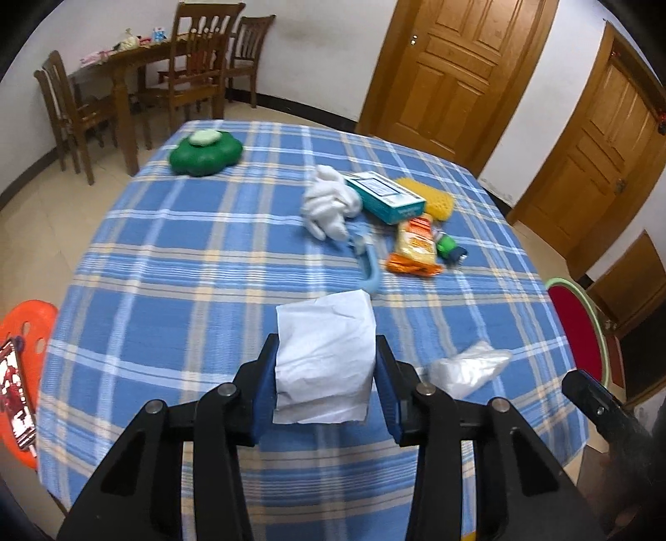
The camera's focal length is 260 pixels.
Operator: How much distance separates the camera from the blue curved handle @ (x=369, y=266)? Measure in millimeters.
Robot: The camera is 214 mm from the blue curved handle @ (x=369, y=266).
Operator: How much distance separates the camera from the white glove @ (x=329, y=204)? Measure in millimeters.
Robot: The camera is 207 mm from the white glove @ (x=329, y=204).
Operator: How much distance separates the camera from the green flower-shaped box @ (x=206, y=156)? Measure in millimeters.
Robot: The camera is 243 mm from the green flower-shaped box @ (x=206, y=156).
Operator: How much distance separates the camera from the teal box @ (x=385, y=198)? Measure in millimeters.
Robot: The camera is 235 mm from the teal box @ (x=385, y=198).
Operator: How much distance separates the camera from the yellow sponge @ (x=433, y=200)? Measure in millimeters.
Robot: The camera is 281 mm from the yellow sponge @ (x=433, y=200).
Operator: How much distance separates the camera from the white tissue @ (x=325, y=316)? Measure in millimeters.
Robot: The camera is 114 mm from the white tissue @ (x=325, y=316).
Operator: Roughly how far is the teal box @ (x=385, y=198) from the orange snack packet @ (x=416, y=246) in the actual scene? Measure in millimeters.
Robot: My estimate is 55 mm.
